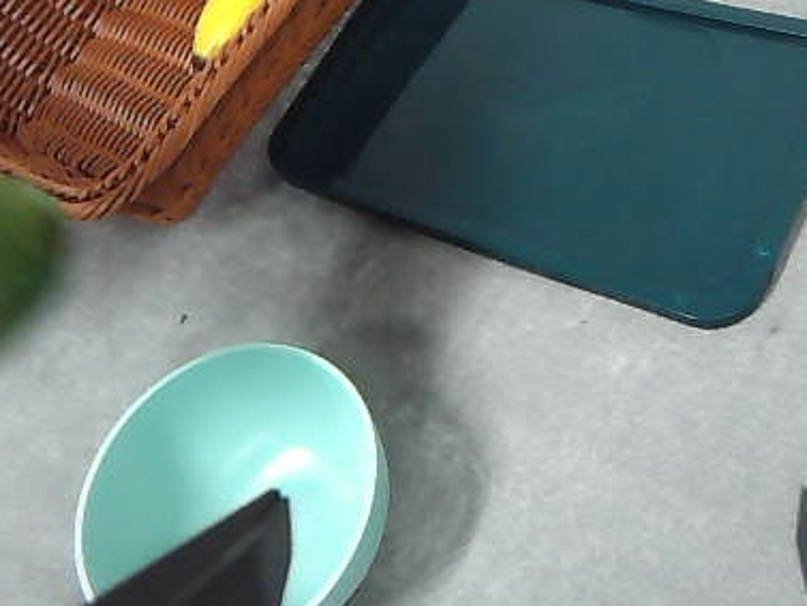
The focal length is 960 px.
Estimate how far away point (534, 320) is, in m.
0.425
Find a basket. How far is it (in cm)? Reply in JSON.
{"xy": [80, 76], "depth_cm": 56.2}
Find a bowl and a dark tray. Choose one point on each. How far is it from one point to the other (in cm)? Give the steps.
Bowl: pixel (230, 461), depth ≈ 42.0 cm
Dark tray: pixel (570, 129), depth ≈ 46.4 cm
Difference in the image plane ≈ 21.3 cm
Depth difference = 46.4 − 42.0 = 4.4 cm
Distance = √(difference in the image plane² + depth difference²) = √(21.3² + 4.4²) = 21.7 cm
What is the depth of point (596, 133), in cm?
46.0
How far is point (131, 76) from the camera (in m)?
0.552
